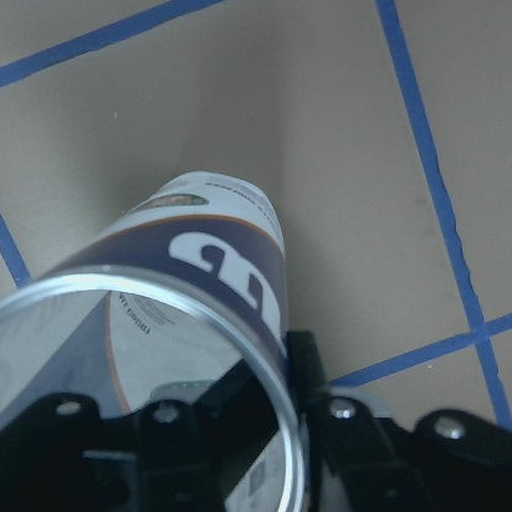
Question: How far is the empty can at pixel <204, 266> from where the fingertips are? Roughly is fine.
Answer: 4 centimetres, roughly.

